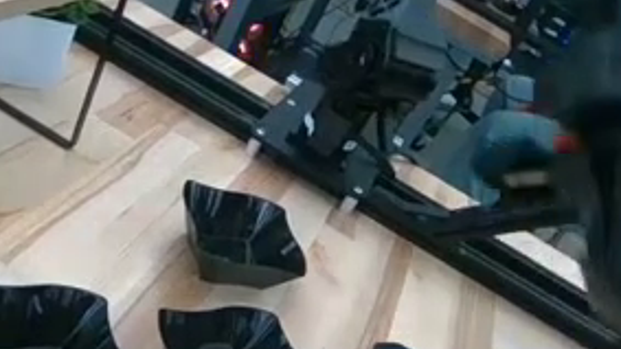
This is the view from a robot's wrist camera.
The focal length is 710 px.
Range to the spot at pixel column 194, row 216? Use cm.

The depth is 52.6 cm.

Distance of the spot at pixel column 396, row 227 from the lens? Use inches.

The camera is 28.0 in from the spot at pixel column 396, row 227.

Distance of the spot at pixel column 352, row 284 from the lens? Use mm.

Approximately 597 mm.

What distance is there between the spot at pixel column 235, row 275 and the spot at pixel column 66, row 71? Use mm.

Just about 291 mm.

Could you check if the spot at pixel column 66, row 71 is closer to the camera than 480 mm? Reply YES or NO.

NO

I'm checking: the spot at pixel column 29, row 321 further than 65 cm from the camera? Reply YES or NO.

NO

